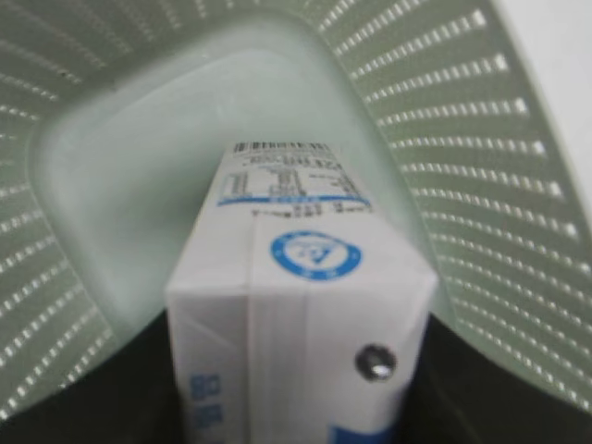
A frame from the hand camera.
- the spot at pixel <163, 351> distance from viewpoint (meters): 0.079
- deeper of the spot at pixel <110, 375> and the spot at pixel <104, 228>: spot at pixel <104, 228>
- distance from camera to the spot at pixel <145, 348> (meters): 0.080
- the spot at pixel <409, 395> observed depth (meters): 0.074
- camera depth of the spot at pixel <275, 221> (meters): 0.085
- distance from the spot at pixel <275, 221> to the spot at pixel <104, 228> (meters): 0.121
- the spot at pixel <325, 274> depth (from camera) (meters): 0.066
